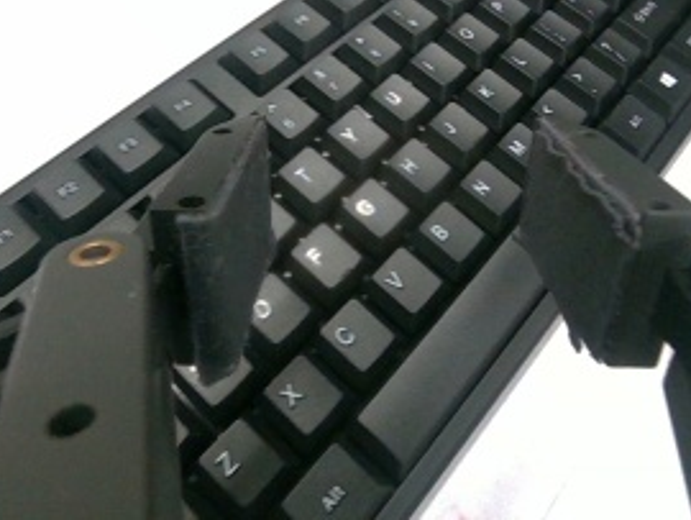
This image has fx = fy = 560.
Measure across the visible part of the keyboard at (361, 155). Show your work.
Real size ≈ 13.0 cm
Edge pixels: (265, 15), (510, 372)
Apparent size = √((510 - 265)² + (372 - 15)²) = 433 px
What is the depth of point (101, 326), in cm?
6.4
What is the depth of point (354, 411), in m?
0.129
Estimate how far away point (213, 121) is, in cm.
15.8
